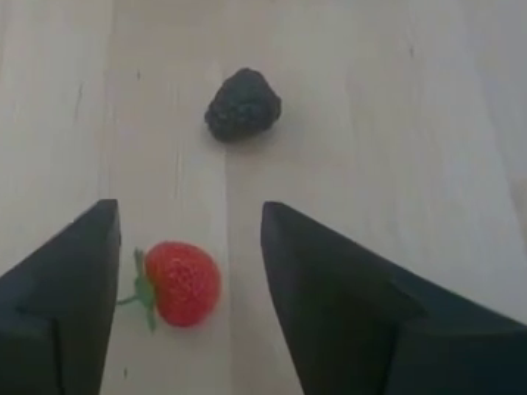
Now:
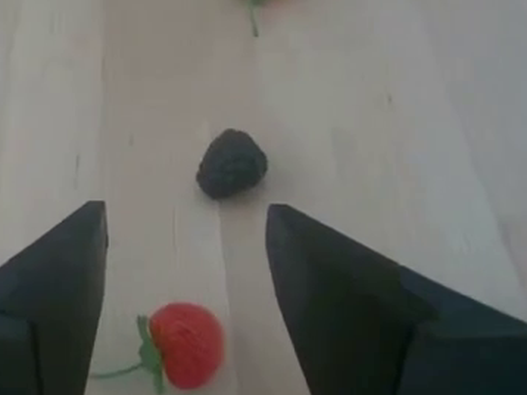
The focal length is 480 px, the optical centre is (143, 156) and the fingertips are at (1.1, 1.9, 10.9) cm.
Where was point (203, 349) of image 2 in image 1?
[198, 289]
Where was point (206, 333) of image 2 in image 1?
[202, 274]
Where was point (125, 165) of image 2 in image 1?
[131, 101]
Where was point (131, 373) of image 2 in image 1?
[125, 305]
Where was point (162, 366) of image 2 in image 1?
[155, 302]
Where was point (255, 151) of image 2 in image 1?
[269, 94]
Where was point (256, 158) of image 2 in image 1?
[270, 102]
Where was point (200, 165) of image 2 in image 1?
[211, 105]
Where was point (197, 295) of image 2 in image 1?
[196, 236]
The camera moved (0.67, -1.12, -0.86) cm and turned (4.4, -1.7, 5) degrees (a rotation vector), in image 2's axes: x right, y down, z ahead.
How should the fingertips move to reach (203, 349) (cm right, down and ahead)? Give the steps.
Match in image 1: (198, 289)
Lens distortion: small
Corrected for the turn = (198, 289) rotated by (-4.4, 1.7, -5) degrees = (227, 324)
Parallax in y = 324 - 349 = -25 px
Pixels from centre = 324 - 156 = 168 px
Depth = (focal length · move down - pixels from centre · move ahead) / parallax = (480 · (-1.12) - 168 · (-0.86)) / (-25) = (-537.6 - (-144.48)) / (-25) = -393.12 / (-25) = 15.7 cm
Right of the camera = (x - centre x) · depth / focal length = (203 - 143) · 15.7 / 480 = 2.0 cm
Down from the camera = (y - centre y) · depth / focal length = (349 - 156) · 15.7 / 480 = 6.3 cm
From the fingertips = (right, down, depth) - fingertips = (2.0, 6.3, 15.7) - (1.1, 1.9, 10.9) = (0.9, 4.4, 4.8) cm
Between the fingers? no
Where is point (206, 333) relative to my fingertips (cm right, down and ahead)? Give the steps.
Match in image 1: (202, 274)
Lens distortion: small
Corrected for the turn = (202, 274) rotated by (-4.4, 1.7, -5) degrees = (230, 308)
Parallax in y = 308 - 333 = -25 px
Pixels from centre = 308 - 156 = 152 px
Depth = (focal length · move down - pixels from centre · move ahead) / parallax = (480 · (-1.12) - 152 · (-0.86)) / (-25) = (-537.6 - (-130.72)) / (-25) = -406.88 / (-25) = 16.3 cm
Right of the camera = (x - centre x) · depth / focal length = (206 - 143) · 16.3 / 480 = 2.1 cm
Down from the camera = (y - centre y) · depth / focal length = (333 - 156) · 16.3 / 480 = 6.0 cm
From the fingertips = (right, down, depth) - fingertips = (2.1, 6.0, 16.3) - (1.1, 1.9, 10.9) = (1.0, 4.1, 5.4) cm
Between the fingers? no
